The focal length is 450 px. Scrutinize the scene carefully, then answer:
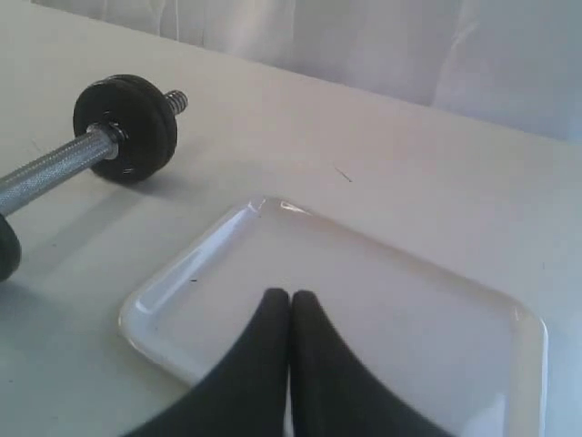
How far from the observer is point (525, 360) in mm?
303

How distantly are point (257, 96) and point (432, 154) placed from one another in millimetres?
249

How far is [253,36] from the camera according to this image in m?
0.73

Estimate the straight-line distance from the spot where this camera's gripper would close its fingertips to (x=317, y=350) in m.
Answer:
0.04

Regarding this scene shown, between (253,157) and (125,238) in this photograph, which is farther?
(253,157)

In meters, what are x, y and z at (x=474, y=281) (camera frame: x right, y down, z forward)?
(0.146, 0.066, 0.359)

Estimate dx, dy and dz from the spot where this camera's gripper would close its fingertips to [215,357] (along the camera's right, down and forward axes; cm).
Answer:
(-4.5, 6.6, 15.7)

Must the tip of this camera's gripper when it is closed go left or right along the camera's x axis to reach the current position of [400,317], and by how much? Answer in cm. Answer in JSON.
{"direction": "right", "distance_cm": 7.9}

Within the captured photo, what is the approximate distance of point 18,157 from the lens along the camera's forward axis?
1.409 feet

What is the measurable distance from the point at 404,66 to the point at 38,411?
0.61 meters

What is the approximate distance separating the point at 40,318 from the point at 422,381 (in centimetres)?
24.3

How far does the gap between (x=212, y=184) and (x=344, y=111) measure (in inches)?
10.26

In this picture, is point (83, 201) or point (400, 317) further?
point (83, 201)

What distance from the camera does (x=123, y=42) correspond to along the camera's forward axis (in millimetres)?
745

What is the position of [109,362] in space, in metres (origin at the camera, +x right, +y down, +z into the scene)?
(-0.107, 0.097, 0.267)

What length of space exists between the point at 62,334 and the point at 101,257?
0.229 feet

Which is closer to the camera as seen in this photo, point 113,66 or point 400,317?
point 400,317

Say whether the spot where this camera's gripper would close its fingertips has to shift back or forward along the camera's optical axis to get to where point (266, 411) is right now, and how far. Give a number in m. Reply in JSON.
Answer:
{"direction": "back", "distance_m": 0.056}

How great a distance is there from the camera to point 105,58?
672 mm

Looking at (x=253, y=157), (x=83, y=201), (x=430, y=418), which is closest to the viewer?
(x=430, y=418)

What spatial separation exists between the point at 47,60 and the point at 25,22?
19.5 cm

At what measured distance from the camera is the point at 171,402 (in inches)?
9.89

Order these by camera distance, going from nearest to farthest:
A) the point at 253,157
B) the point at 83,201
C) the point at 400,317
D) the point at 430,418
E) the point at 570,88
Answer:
1. the point at 430,418
2. the point at 400,317
3. the point at 83,201
4. the point at 253,157
5. the point at 570,88

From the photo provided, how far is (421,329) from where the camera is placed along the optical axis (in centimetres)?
31.5

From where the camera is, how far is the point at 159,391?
25.6 cm

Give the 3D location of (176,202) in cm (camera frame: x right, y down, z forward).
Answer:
(-10.1, 0.4, 40.1)

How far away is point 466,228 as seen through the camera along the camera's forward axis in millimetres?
424
